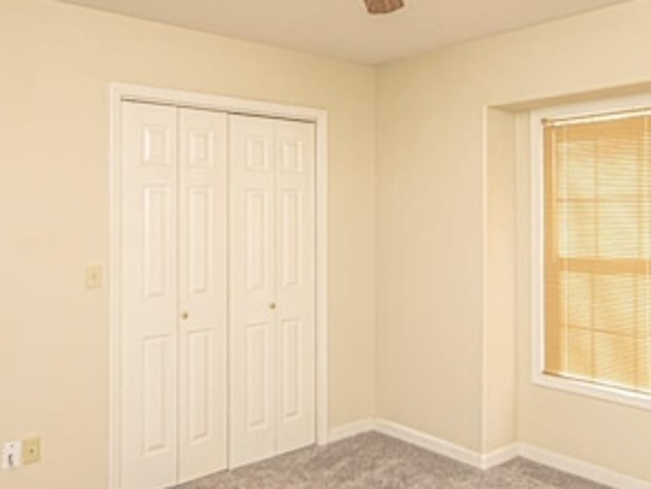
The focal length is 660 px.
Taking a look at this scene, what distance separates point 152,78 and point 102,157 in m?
0.51

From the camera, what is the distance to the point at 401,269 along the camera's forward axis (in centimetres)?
435

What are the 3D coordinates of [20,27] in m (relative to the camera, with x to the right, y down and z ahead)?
(-1.40, -1.02, 3.14)

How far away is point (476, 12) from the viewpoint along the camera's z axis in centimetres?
318

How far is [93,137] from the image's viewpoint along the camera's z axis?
11.1 feet

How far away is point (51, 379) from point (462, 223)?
234cm

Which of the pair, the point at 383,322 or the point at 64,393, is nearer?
the point at 64,393

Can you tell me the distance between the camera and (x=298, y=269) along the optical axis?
4232 mm

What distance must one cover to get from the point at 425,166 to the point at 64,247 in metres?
2.13

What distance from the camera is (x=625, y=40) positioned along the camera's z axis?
302cm

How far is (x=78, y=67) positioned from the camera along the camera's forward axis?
3310 millimetres

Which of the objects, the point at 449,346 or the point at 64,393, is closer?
the point at 64,393

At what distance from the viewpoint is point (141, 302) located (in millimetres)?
3614

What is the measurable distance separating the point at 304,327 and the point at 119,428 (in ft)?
4.12

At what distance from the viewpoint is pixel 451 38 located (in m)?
3.71

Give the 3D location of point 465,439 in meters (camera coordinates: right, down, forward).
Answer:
(0.85, 1.15, 3.93)

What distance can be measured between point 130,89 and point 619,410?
10.1ft

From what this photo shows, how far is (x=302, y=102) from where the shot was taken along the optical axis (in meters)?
4.12

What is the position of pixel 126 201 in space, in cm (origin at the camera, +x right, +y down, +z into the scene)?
(-102, -23, 353)

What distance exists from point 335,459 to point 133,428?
3.93ft

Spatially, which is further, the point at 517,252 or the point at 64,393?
the point at 517,252
